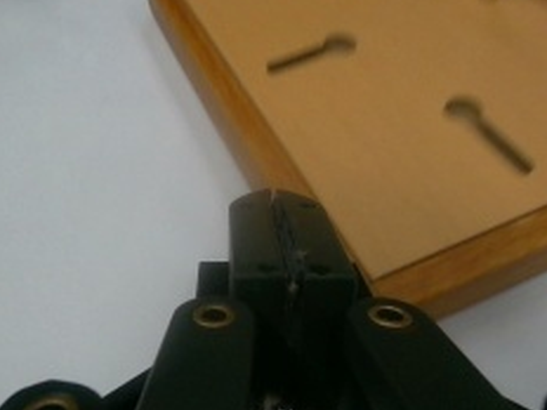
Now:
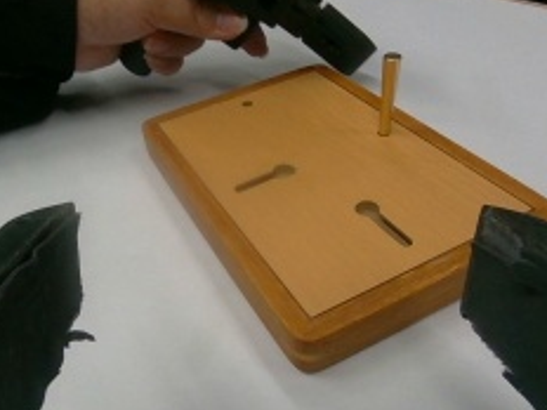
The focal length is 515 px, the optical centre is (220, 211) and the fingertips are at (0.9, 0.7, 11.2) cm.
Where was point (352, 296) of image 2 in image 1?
[437, 249]
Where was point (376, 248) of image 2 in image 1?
[475, 173]
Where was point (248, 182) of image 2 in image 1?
[287, 60]
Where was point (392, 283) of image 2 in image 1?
[500, 234]
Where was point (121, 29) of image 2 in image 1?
out of view
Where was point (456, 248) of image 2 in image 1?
out of view
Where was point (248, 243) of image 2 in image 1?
[284, 153]
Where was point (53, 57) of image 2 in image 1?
out of view
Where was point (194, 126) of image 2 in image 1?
out of view
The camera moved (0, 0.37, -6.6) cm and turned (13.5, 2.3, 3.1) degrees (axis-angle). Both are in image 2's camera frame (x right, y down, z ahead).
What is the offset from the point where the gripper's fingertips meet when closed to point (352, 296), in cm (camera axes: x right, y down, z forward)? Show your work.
Match in image 1: (437, 249)
Lens distortion: small
Without the rotation = (437, 249) rotated by (-13.5, -2.3, -3.1) degrees = (427, 362)
Parallax in x = 427 − 352 = 75 px
Pixels from centre = 427 − 220 = 207 px
Depth = (focal length × move right − pixels from centre × move ahead) / parallax = (515 × 0 − 207 × (-6.6)) / 75 = (0 − (-1366.2)) / 75 = 1366.2 / 75 = 18.2 cm
Right of the camera = (x − centre x) × depth / focal length = (352 − 220) × 18.2 / 515 = 4.7 cm
Down from the camera = (y − centre y) × depth / focal length = (296 − 211) × 18.2 / 515 = 3.0 cm
From the fingertips = (right, down, depth) − fingertips = (4.7, 3.0, 18.2) − (0.9, 0.7, 11.2) = (3.8, 2.3, 7.0) cm
Would the fingertips close on that exact spot? no
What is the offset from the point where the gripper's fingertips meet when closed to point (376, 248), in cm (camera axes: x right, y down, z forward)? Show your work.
Match in image 1: (475, 173)
Lens distortion: small
Without the rotation = (475, 173) rotated by (-13.5, -2.3, -3.1) degrees = (452, 282)
Parallax in x = 452 − 376 = 76 px
Pixels from centre = 452 − 220 = 232 px
Depth = (focal length × move right − pixels from centre × move ahead) / parallax = (515 × 0 − 232 × (-6.6)) / 76 = (0 − (-1531.2)) / 76 = 1531.2 / 76 = 20.1 cm
Right of the camera = (x − centre x) × depth / focal length = (376 − 220) × 20.1 / 515 = 6.1 cm
Down from the camera = (y − centre y) × depth / focal length = (248 − 211) × 20.1 / 515 = 1.4 cm
From the fingertips = (right, down, depth) − fingertips = (6.1, 1.4, 20.1) − (0.9, 0.7, 11.2) = (5.2, 0.7, 8.9) cm
Would the fingertips close on that exact spot? no
